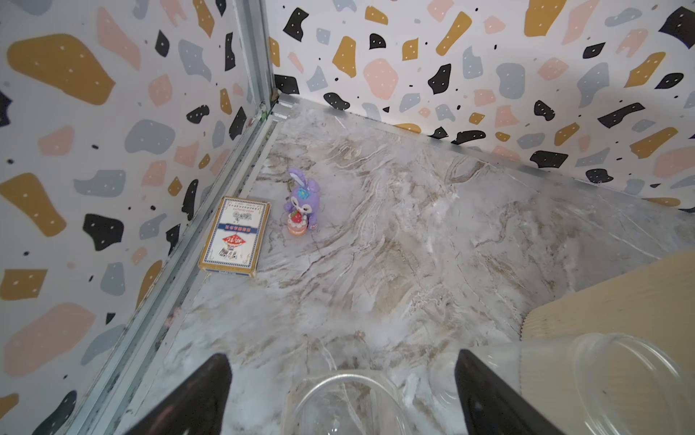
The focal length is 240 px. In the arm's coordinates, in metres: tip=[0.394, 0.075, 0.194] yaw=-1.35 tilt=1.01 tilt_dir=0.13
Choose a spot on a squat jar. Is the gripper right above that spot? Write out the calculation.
Squat jar: pixel (344, 399)
Spot straight below the gripper: (320, 375)
Error right in the picture ≈ 0.024 m
Error up in the picture ≈ -0.020 m
Picture right, in the arm's axes = (cos(yaw), sin(yaw)) = (cos(-1.35), sin(-1.35)) = (0.219, -0.976)
Picture up, in the arm's axes = (-sin(yaw), cos(yaw)) = (0.976, 0.219)
Move = error right × picture right + error up × picture up = 0.024 × (0.219, -0.976) + (-0.020) × (0.976, 0.219) = (-0.014, -0.028) m
Target = tip + move = (0.394, 0.075) + (-0.014, -0.028) = (0.380, 0.047) m
Distance to move = √((-0.014)² + (-0.028)²) = 0.031 m
Lined up (within 0.02 m)? 0.031 ≥ 0.02, so no
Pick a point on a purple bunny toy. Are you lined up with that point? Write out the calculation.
Purple bunny toy: pixel (301, 204)
Spot straight below the gripper: (320, 375)
Error right in the picture ≈ -0.032 m
Error up in the picture ≈ 0.164 m
Picture right, in the arm's axes = (cos(yaw), sin(yaw)) = (cos(-1.35), sin(-1.35)) = (0.219, -0.976)
Picture up, in the arm's axes = (-sin(yaw), cos(yaw)) = (0.976, 0.219)
Move = error right × picture right + error up × picture up = -0.032 × (0.219, -0.976) + 0.164 × (0.976, 0.219) = (0.153, 0.067) m
Target = tip + move = (0.394, 0.075) + (0.153, 0.067) = (0.547, 0.142) m
Distance to move = √(0.153² + 0.067²) = 0.167 m
Lined up (within 0.02 m)? 0.167 ≥ 0.02, so no
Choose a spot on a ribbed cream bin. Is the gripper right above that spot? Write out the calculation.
Ribbed cream bin: pixel (620, 294)
Spot straight below the gripper: (320, 375)
Error right in the picture ≈ 0.238 m
Error up in the picture ≈ 0.051 m
Picture right, in the arm's axes = (cos(yaw), sin(yaw)) = (cos(-1.35), sin(-1.35)) = (0.219, -0.976)
Picture up, in the arm's axes = (-sin(yaw), cos(yaw)) = (0.976, 0.219)
Move = error right × picture right + error up × picture up = 0.238 × (0.219, -0.976) + 0.051 × (0.976, 0.219) = (0.102, -0.221) m
Target = tip + move = (0.394, 0.075) + (0.102, -0.221) = (0.496, -0.146) m
Distance to move = √(0.102² + (-0.221)²) = 0.243 m
Lined up (within 0.02 m)? 0.243 ≥ 0.02, so no
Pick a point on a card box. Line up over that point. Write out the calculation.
Card box: pixel (236, 234)
Spot straight below the gripper: (320, 375)
Error right in the picture ≈ -0.106 m
Error up in the picture ≈ 0.135 m
Picture right, in the arm's axes = (cos(yaw), sin(yaw)) = (cos(-1.35), sin(-1.35)) = (0.219, -0.976)
Picture up, in the arm's axes = (-sin(yaw), cos(yaw)) = (0.976, 0.219)
Move = error right × picture right + error up × picture up = -0.106 × (0.219, -0.976) + 0.135 × (0.976, 0.219) = (0.109, 0.133) m
Target = tip + move = (0.394, 0.075) + (0.109, 0.133) = (0.503, 0.208) m
Distance to move = √(0.109² + 0.133²) = 0.172 m
Already lined up (within 0.02 m)? 0.172 ≥ 0.02, so no
